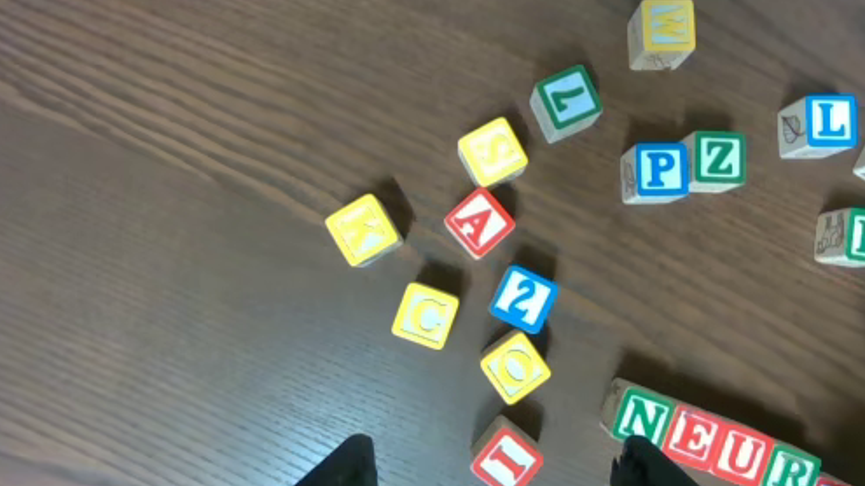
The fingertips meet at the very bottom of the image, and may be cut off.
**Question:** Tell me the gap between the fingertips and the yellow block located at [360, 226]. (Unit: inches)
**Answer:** 9.1

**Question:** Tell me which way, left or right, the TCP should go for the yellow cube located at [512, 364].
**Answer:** right

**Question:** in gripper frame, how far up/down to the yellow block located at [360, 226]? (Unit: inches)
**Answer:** 1.7 down

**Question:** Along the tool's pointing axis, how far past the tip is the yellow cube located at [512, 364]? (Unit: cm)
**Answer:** 18.6

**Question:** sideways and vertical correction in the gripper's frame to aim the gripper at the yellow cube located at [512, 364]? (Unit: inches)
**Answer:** 0.5 right and 4.4 down

